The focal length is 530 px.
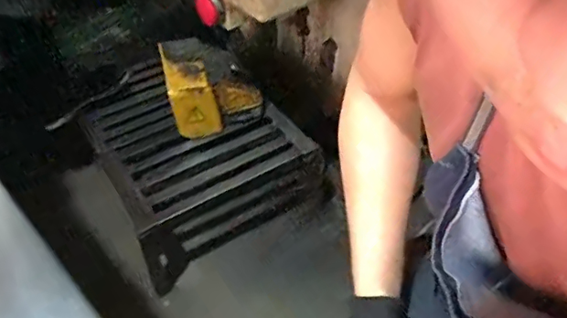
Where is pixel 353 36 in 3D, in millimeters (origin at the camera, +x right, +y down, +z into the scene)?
(187, -329, 1413)

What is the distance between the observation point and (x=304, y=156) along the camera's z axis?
4.265ft

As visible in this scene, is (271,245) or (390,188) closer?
(390,188)

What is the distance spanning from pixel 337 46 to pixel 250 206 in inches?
19.45

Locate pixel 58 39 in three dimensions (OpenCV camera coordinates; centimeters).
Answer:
(-49.9, -26.4, 116.9)

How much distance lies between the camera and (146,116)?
4.407 feet

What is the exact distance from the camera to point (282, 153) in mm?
1280

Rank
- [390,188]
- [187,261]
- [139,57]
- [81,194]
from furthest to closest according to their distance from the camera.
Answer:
[139,57] → [187,261] → [81,194] → [390,188]

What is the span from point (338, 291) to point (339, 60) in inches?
24.70

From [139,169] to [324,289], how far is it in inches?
23.71

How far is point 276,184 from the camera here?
1.30 meters

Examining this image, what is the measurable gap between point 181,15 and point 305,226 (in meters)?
0.65

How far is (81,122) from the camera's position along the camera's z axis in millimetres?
1309

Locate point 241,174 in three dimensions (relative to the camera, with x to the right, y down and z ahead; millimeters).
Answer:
(-98, 35, 1242)

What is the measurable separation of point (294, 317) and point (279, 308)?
0.164ft

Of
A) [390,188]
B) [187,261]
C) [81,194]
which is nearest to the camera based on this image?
[390,188]

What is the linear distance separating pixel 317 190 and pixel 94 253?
1.809 ft

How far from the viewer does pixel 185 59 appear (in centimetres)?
131.3

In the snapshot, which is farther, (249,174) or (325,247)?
(325,247)

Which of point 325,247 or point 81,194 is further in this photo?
point 325,247

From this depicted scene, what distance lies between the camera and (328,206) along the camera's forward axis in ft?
4.49

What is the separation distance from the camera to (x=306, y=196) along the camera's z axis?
1354 mm

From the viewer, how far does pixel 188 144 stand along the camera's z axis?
1.27 meters
